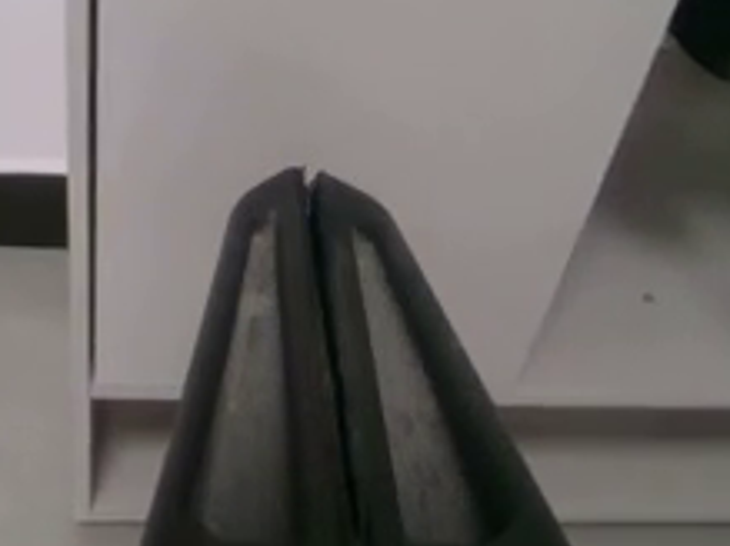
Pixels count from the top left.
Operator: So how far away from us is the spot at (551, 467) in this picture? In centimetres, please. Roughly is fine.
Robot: ~66 centimeters
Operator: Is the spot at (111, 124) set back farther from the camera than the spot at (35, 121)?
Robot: nope
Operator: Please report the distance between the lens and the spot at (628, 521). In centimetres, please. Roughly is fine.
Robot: ~65 centimeters
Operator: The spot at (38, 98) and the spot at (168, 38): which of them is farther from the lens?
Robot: the spot at (38, 98)
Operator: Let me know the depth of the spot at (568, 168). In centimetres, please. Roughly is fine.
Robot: ~45 centimeters
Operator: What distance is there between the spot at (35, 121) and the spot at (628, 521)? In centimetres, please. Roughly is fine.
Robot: ~42 centimeters
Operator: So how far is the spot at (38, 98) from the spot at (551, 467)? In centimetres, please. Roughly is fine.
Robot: ~38 centimeters
